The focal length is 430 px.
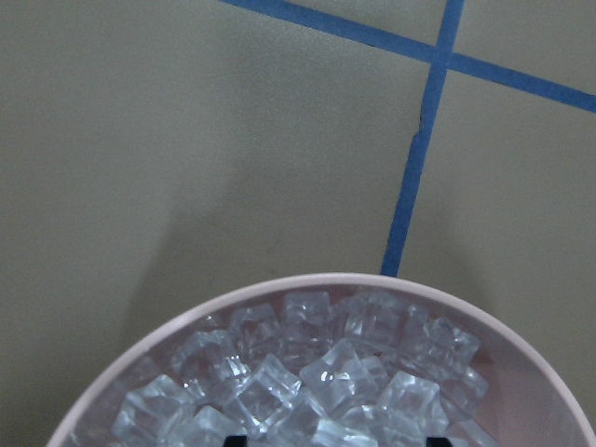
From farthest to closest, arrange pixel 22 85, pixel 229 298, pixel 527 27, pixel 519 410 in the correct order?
pixel 527 27 → pixel 22 85 → pixel 519 410 → pixel 229 298

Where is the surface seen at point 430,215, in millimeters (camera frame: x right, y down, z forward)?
(74, -4, 243)

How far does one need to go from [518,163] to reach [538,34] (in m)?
0.076

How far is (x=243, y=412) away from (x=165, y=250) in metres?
0.093

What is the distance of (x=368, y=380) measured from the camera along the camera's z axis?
0.590ft

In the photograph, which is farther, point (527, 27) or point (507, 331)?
point (527, 27)

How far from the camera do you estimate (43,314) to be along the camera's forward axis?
0.221 meters

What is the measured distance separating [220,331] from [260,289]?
0.201 ft

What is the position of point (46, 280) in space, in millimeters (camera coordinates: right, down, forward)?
(-130, 30, 221)

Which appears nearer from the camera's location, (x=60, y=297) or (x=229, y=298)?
(x=229, y=298)

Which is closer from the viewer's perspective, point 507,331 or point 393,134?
point 507,331

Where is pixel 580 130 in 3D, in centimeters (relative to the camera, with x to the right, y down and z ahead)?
(16.6, -5.4, 25.3)

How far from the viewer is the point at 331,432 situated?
0.173 metres

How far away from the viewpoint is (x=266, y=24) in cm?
23.3

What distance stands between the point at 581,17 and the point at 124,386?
310 mm

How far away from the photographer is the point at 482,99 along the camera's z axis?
0.808ft

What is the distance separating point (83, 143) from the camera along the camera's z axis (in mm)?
223

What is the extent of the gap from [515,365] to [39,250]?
225 mm

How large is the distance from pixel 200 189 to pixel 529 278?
0.636 feet

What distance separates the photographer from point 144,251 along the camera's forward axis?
226 millimetres

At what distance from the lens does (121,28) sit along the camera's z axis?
22.5 cm

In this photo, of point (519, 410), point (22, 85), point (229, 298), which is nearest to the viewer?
point (229, 298)

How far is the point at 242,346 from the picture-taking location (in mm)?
187
